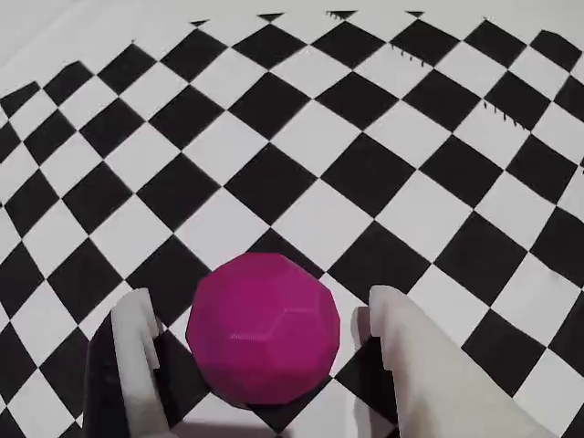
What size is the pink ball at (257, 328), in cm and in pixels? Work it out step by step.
True size ≈ 3.2 cm
Edges: (187, 328), (338, 328)
Apparent size = 338 − 187 = 151 px
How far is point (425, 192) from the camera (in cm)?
14.1
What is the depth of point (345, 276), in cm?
13.1
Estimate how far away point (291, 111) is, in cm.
15.6
